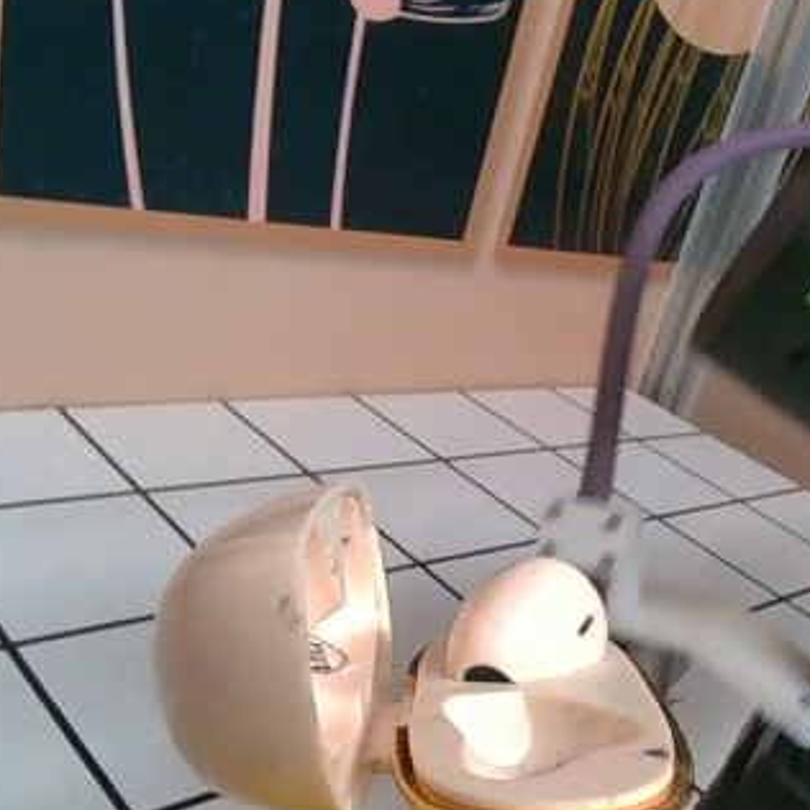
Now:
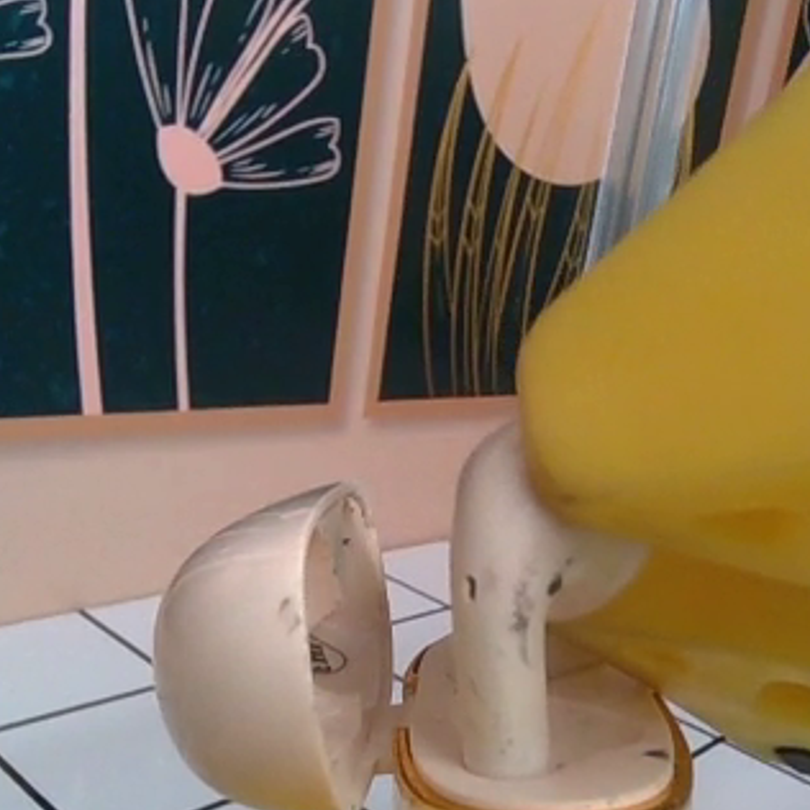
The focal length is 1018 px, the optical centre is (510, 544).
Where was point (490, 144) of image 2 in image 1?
[651, 4]
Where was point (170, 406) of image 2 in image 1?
[323, 223]
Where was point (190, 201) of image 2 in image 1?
[368, 26]
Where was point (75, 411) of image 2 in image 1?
[242, 215]
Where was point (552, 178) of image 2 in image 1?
[704, 45]
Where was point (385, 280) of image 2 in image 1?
[532, 128]
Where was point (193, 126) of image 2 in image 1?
out of view
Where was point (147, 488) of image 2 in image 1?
[293, 297]
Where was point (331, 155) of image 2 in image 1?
out of view
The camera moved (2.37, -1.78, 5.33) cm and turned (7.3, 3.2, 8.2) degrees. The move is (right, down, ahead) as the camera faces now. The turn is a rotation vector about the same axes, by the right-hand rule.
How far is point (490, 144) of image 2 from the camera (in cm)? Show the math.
In image 1: (651, 4)
Lens distortion: small
Corrected for the turn = (651, 4) rotated by (-7.3, -3.2, -8.2) degrees = (523, 152)
Parallax in x = 523 - 490 = 33 px
Pixels from centre = 523 - 510 = 13 px
Depth = (focal length * move right - pixels from centre * move ahead) / parallax = (1018 * 2.37 - 13 * 5.33) / 33 = (2412.66 - 69.29) / 33 = 2343.37 / 33 = 71.0 cm
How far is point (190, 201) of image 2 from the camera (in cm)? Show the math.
In image 1: (368, 26)
Lens distortion: small
Corrected for the turn = (368, 26) rotated by (-7.3, -3.2, -8.2) degrees = (258, 203)
Parallax in x = 258 - 190 = 68 px
Pixels from centre = 258 - 510 = -252 px
Depth = (focal length * move right - pixels from centre * move ahead) / parallax = (1018 * 2.37 - (-252) * 5.33) / 68 = (2412.66 - (-1343.16)) / 68 = 3755.82 / 68 = 55.2 cm
